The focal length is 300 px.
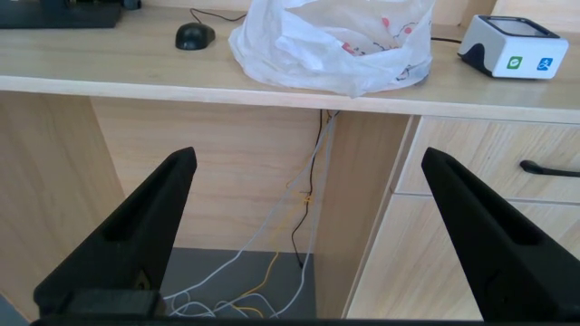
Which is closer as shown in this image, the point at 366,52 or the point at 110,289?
the point at 110,289

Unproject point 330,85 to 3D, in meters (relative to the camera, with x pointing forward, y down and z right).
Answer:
(0.316, -0.088, 0.042)

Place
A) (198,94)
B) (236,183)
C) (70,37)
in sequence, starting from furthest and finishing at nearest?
(236,183)
(70,37)
(198,94)

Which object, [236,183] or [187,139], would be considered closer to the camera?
[187,139]

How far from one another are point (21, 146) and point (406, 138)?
0.827 meters

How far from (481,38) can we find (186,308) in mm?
1199

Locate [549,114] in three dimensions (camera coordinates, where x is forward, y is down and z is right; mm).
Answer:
(371, -68, 322)

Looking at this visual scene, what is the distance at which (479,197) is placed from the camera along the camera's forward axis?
0.343 feet

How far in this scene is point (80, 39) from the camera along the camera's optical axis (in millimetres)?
492

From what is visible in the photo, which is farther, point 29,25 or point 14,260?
point 14,260

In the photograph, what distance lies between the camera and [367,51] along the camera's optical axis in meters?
0.518

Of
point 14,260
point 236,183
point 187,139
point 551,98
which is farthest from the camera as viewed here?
point 236,183

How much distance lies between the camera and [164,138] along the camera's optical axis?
970 mm

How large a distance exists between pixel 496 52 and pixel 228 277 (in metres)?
1.125

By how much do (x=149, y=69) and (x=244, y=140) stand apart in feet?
1.870

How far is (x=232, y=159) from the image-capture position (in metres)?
1.012

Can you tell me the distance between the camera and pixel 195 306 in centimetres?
112.7

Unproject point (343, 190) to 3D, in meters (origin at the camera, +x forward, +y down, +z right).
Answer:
(0.754, 0.056, 0.134)

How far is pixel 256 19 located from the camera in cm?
38.1

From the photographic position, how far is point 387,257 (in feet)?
1.831

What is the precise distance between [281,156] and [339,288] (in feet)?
1.456

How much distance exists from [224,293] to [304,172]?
579mm

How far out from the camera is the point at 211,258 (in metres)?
1.263
